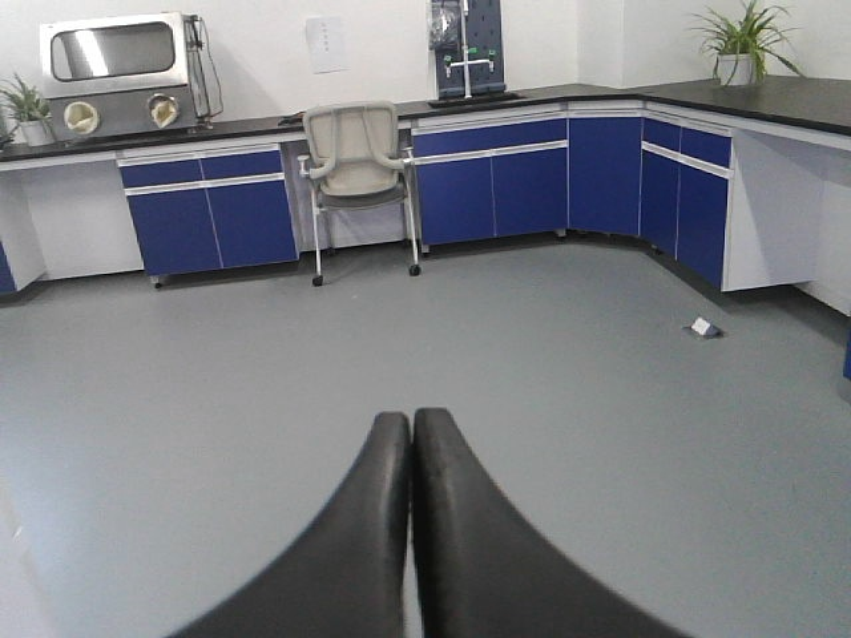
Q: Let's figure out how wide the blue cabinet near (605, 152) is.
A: The blue cabinet near (605, 152): about 338 millimetres.
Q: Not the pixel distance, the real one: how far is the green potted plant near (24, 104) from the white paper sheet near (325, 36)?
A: Somewhere around 1549 millimetres.
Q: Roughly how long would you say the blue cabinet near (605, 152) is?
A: About 555 millimetres.
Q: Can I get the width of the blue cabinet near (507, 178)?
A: It's about 747 millimetres across.
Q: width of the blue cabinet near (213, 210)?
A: 742 millimetres or so.
